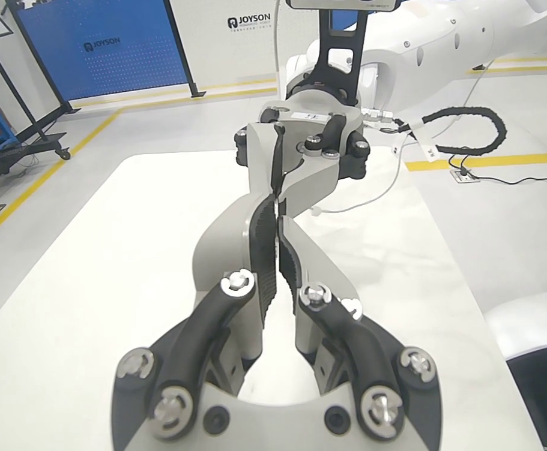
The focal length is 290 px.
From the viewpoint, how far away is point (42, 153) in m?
2.502

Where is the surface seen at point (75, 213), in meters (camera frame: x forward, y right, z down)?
(1.772, -1.221, -0.072)

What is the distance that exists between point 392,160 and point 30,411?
0.631 m

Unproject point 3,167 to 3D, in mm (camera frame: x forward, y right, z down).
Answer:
(2108, -2026, -438)

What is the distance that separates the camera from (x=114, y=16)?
269.1 cm

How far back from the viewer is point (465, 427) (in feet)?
0.762

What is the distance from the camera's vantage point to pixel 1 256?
1.554m

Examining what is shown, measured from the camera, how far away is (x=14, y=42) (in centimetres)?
267.7

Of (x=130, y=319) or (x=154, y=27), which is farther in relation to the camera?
(x=154, y=27)

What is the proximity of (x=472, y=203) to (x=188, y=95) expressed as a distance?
9.725 feet

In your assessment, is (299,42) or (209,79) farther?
(209,79)

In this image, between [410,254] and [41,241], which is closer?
[410,254]

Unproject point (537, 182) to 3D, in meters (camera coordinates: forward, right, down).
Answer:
(1.423, 1.414, -0.230)

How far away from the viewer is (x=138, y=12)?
8.739ft

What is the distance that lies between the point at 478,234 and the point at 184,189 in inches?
51.31

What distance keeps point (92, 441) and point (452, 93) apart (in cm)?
304.6

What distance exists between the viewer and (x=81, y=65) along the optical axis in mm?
2990

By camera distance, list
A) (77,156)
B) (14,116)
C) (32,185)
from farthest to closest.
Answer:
(14,116) → (77,156) → (32,185)

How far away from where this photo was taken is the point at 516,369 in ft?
1.959

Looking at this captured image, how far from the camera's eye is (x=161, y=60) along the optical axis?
115.75 inches

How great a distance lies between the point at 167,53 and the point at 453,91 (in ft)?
9.108

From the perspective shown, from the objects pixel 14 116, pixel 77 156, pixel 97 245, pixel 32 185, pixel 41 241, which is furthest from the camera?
pixel 14 116

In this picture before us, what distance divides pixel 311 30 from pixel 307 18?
10.5 cm
